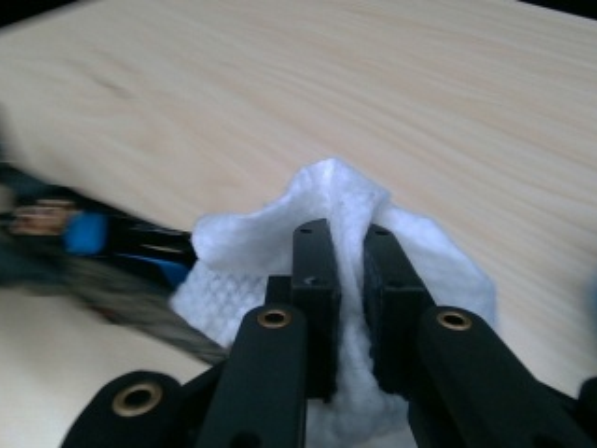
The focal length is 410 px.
Operator: checking depth order, the spot at (x=222, y=318) or the spot at (x=77, y=94) nearer the camera?
Robot: the spot at (x=222, y=318)
Operator: checking depth order, the spot at (x=6, y=279) or the spot at (x=422, y=157) nearer the camera?
Robot: the spot at (x=6, y=279)
Operator: checking depth order, the spot at (x=325, y=232) or the spot at (x=211, y=193) nearer the camera?
Robot: the spot at (x=325, y=232)
